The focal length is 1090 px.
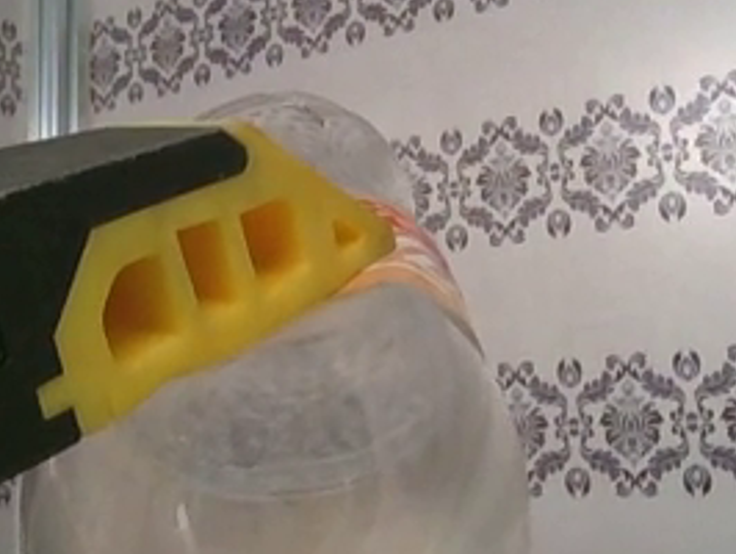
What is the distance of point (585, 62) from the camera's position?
58.6 centimetres

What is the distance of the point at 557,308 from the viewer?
22.91 inches

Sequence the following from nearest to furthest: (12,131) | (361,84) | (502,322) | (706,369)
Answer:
(706,369), (502,322), (361,84), (12,131)

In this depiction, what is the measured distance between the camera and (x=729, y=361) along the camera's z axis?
53.4 centimetres

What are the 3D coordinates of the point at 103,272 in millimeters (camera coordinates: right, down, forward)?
(-26, 0, 107)

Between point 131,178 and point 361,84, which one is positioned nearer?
point 131,178

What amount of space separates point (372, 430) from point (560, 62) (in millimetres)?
502

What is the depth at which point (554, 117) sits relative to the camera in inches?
23.28

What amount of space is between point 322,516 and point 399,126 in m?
0.541

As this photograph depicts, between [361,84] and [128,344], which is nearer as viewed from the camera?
[128,344]

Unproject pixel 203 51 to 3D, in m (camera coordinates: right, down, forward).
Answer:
(-0.111, -0.152, 0.724)

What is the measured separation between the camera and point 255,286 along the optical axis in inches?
4.97

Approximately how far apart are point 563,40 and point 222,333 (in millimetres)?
506

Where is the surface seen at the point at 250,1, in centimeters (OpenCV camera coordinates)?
(-7.8, -18.1, 70.8)

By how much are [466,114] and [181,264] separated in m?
0.517

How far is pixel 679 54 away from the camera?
560 mm

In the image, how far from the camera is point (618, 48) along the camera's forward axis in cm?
57.7

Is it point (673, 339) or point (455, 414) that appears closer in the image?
point (455, 414)

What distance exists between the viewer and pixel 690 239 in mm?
550

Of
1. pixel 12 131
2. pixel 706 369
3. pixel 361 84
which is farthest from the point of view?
pixel 12 131

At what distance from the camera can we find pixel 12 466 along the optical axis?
0.321 feet
